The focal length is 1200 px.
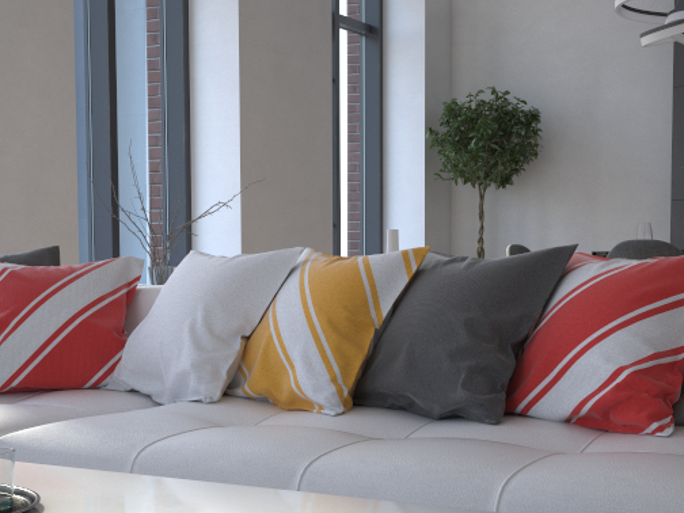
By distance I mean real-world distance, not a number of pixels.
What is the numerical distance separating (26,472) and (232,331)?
1.18 meters

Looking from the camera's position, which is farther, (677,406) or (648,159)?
(648,159)

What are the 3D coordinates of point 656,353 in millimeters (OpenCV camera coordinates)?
(674, 208, 2557)

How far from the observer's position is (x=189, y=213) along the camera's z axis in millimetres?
6907

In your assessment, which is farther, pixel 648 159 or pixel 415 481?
pixel 648 159

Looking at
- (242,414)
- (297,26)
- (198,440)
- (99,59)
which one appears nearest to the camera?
(198,440)

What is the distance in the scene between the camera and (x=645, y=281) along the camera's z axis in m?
2.65

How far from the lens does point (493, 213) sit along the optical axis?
896 cm

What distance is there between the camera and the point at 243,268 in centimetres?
324

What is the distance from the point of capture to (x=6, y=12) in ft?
17.3

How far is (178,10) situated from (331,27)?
1684 millimetres

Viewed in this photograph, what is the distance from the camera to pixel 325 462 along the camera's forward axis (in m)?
2.31

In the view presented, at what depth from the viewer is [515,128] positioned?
832 centimetres

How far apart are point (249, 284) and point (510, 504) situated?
4.33 ft

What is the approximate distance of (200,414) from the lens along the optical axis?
9.60ft

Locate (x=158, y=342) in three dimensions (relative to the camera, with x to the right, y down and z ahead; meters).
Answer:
(-0.49, 0.23, 3.24)

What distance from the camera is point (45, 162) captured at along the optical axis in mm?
5456

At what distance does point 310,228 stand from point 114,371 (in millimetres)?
4051

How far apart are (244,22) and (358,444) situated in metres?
4.71

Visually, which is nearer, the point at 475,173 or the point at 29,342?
the point at 29,342

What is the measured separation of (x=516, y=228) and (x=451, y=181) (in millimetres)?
641

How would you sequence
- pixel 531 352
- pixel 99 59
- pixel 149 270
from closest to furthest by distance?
pixel 531 352 < pixel 149 270 < pixel 99 59

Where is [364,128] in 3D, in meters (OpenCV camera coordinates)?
(0.17, -0.93, 8.93)
